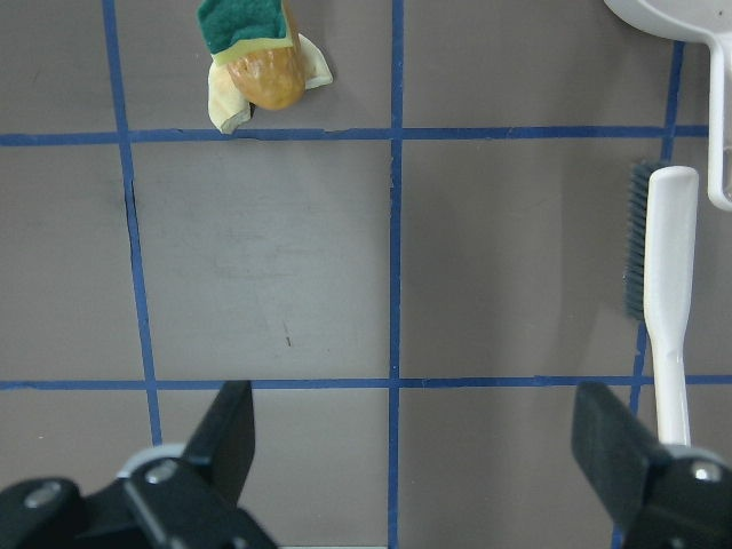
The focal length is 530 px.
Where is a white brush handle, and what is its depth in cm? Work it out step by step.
Location: (671, 185)
Edge pixels: (644, 304), (688, 305)
Size in pixels = √((688 − 644)² + (305 − 304)²) = 44 px
True size ≈ 3.7 cm
Depth = focal length × true size / size in pixels = 530 × 3.7 / 44 = 44.6 cm
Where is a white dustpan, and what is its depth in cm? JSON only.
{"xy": [702, 22], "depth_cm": 39.7}
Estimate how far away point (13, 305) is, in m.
0.49
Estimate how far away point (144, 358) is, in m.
0.50
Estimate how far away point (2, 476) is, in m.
0.52
